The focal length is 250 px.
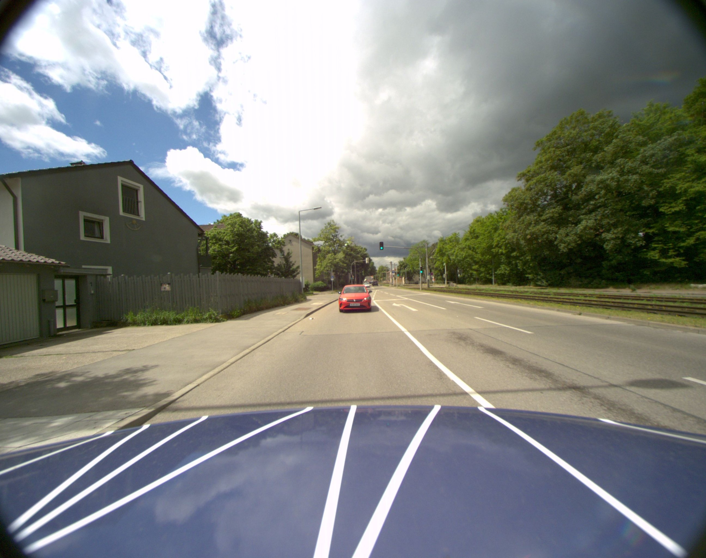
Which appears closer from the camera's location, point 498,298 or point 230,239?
point 498,298

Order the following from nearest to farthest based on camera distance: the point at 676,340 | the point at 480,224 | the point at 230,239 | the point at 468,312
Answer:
the point at 676,340, the point at 468,312, the point at 230,239, the point at 480,224

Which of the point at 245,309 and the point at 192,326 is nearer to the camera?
the point at 192,326

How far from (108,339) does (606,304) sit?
2072cm

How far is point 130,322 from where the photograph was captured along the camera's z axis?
1000cm

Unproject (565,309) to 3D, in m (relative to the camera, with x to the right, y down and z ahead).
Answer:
(9.33, 1.22, 10.96)

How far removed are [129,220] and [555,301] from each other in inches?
977

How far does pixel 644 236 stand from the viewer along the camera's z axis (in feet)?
74.9

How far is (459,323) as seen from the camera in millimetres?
9221

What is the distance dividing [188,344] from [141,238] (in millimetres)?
11861

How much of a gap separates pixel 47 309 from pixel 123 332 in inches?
85.4

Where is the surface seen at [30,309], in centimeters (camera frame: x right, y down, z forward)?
(-1049, 91, 803)

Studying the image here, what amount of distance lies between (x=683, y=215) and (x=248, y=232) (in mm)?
45169

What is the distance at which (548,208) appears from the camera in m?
25.4

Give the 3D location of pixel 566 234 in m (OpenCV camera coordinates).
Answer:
(23.27, -5.18, 27.16)

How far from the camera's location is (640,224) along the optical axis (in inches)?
771

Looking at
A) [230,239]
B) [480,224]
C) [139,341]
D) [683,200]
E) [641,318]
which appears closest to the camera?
[139,341]

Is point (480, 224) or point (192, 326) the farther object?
point (480, 224)

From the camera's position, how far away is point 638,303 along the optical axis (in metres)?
11.8

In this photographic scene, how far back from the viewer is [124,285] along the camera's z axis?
10040mm

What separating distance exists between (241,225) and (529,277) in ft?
140

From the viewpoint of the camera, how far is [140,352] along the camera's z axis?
643cm

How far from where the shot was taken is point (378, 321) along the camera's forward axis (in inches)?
403
